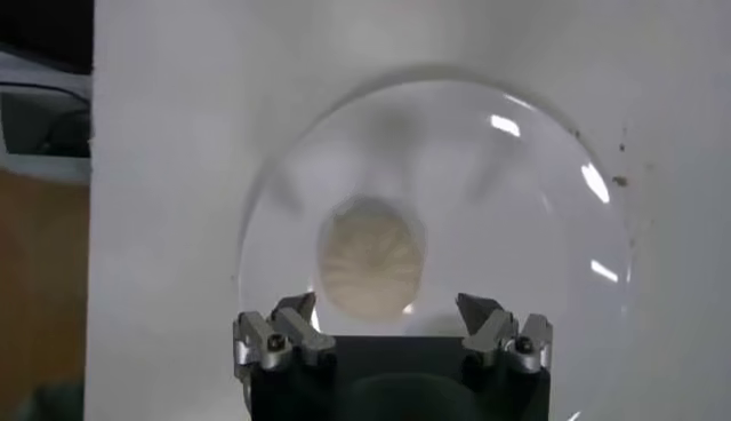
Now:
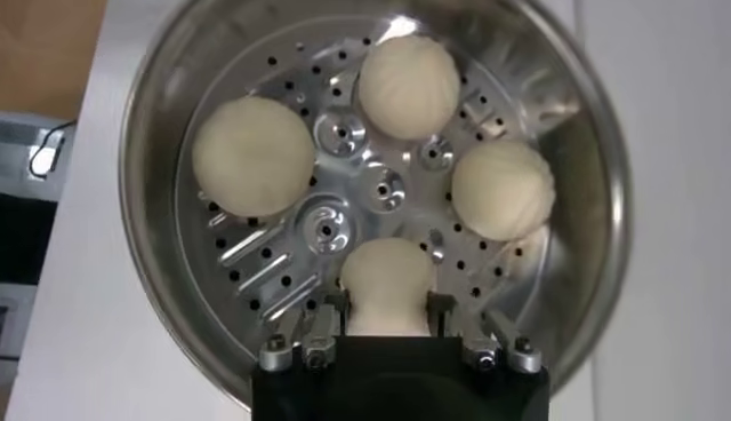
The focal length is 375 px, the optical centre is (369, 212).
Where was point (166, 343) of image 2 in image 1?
out of view
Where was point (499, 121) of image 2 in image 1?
out of view
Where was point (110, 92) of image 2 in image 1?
out of view
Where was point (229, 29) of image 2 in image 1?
out of view
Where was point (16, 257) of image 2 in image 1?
[85, 40]
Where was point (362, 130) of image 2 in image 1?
out of view
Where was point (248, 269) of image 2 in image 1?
out of view
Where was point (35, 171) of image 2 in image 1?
out of view
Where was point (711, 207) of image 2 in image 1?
out of view
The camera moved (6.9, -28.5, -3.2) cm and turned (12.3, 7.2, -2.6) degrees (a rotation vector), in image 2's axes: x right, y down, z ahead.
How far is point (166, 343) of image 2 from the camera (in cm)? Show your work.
In image 1: out of view, so can't triangulate
Depth ≈ 35.5 cm
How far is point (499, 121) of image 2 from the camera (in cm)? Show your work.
In image 1: out of view, so can't triangulate
Depth ≈ 30.4 cm
